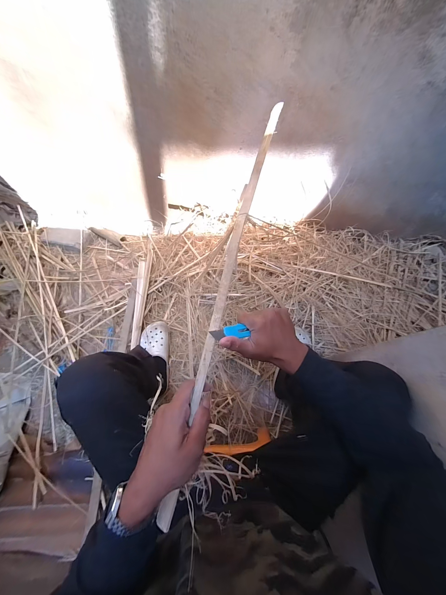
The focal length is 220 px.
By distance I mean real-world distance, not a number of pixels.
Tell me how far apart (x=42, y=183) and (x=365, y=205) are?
1.41m

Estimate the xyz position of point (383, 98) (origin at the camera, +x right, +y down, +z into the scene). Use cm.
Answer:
(40.0, -49.5, 54.5)

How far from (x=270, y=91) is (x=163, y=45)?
272mm

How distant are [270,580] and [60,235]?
127.0 cm

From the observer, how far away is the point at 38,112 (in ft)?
2.25

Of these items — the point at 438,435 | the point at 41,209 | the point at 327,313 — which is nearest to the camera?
the point at 438,435

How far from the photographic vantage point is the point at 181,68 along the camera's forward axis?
53.7cm

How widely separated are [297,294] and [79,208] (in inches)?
42.93

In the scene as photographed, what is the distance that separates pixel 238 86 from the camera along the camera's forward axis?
0.56 metres

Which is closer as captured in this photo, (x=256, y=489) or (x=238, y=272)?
(x=256, y=489)

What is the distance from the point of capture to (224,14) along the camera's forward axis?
0.45 metres

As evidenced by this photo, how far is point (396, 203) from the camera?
0.83 m

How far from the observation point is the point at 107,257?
38.64 inches

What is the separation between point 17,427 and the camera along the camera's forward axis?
717 millimetres

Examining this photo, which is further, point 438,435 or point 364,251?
point 364,251

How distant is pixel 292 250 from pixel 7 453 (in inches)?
47.61

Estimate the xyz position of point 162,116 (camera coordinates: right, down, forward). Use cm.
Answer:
(-17.8, -52.8, 64.1)

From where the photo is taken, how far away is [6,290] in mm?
936

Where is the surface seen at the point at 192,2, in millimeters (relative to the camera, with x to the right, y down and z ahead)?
(-60, -590, 439)

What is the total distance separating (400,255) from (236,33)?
0.95 meters

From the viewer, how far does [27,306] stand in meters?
0.89

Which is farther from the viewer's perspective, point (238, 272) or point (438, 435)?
point (238, 272)

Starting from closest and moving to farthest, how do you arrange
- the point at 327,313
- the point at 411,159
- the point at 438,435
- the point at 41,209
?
1. the point at 438,435
2. the point at 411,159
3. the point at 327,313
4. the point at 41,209
